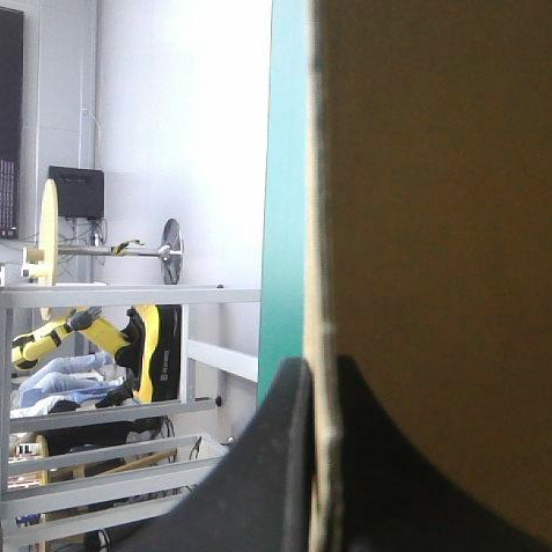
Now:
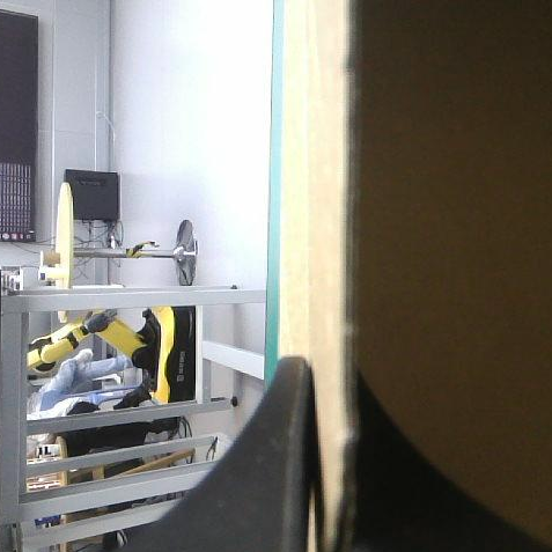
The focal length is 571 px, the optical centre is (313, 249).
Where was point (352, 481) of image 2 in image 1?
on the gripper
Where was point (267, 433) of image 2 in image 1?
on the gripper
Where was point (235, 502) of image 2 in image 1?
on the gripper
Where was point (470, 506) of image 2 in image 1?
on the gripper
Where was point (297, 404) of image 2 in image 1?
on the gripper
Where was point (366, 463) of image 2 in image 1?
on the gripper
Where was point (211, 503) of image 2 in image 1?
on the gripper
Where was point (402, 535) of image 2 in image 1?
on the gripper
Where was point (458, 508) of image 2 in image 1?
on the gripper
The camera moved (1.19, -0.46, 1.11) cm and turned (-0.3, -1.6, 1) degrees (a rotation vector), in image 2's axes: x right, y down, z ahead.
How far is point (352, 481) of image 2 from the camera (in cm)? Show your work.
In image 1: it moves with the camera, so can't triangulate
Depth ≈ 7.3 cm
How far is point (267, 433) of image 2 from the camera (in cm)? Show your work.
In image 1: it moves with the camera, so can't triangulate
Depth ≈ 8.6 cm
